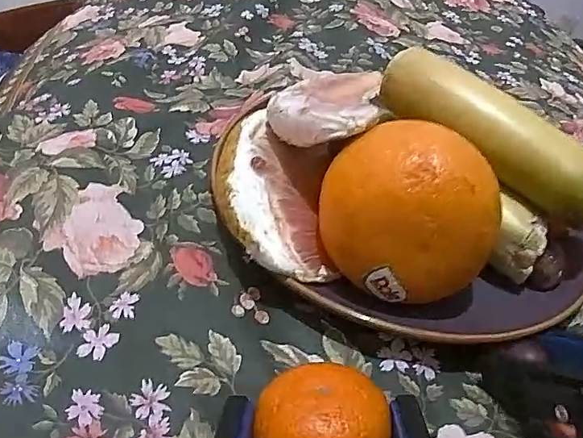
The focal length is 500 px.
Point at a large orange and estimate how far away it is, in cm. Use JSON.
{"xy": [411, 210], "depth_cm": 15.4}
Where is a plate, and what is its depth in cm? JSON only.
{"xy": [495, 309], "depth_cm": 19.3}
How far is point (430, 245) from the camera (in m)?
0.159
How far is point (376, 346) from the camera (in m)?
0.187
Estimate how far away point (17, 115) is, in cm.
23.5
